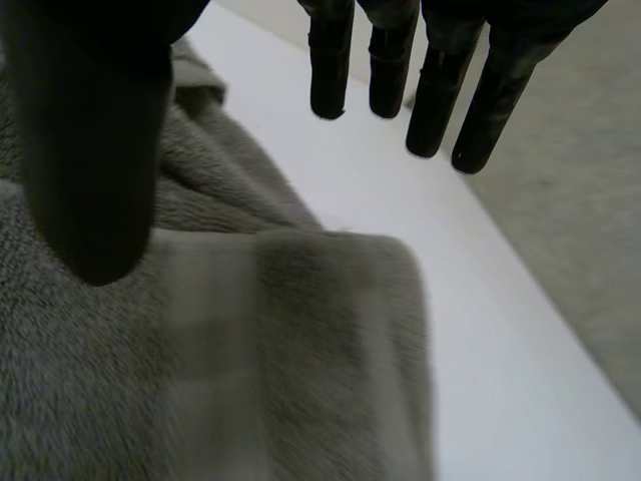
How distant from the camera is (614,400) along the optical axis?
478 millimetres

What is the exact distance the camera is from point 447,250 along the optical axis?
19.26 inches

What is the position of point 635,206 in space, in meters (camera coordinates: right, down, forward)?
(0.424, -0.040, 0.520)

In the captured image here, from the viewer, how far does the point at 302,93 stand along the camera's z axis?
1.839 ft

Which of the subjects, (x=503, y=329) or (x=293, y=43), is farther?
(x=293, y=43)

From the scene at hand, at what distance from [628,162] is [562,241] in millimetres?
133

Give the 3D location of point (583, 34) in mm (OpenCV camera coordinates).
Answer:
(416, -317, 610)

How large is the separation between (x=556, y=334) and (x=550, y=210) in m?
0.200

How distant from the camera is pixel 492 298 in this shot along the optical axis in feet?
1.538

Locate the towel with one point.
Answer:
(279, 340)

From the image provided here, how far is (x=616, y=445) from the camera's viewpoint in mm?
410

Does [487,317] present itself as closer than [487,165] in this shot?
Yes

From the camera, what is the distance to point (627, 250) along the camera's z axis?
0.519 m

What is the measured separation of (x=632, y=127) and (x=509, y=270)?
25.5 centimetres

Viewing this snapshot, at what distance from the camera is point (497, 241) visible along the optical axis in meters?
0.606

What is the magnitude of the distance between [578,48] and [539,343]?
470 mm

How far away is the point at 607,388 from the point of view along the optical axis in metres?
0.491
